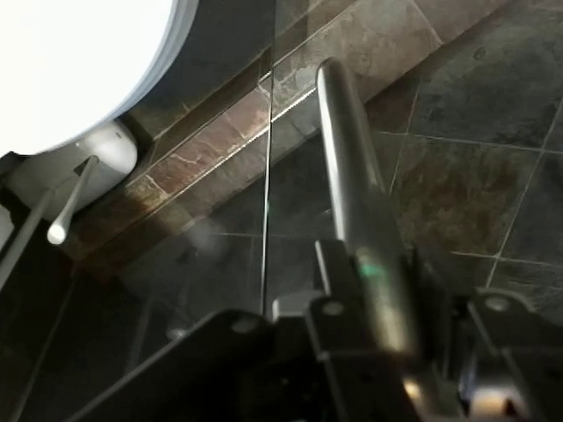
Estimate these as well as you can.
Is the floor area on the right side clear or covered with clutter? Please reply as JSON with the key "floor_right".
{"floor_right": "clear"}

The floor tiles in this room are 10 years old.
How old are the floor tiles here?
The floor tiles are 10 years old.

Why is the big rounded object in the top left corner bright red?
The big rounded object in the top left corner is actually white, not red.

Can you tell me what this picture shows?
A metal bar rises from dark gripper parts in front of a slate-tiled floor with a raised tiled strip, a thin dark line running down the middle, and a bright white rounded object at the upper left.

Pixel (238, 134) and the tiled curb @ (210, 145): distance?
0.06 metres

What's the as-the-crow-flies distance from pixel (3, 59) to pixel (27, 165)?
0.44 metres

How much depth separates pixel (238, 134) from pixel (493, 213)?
0.24 metres

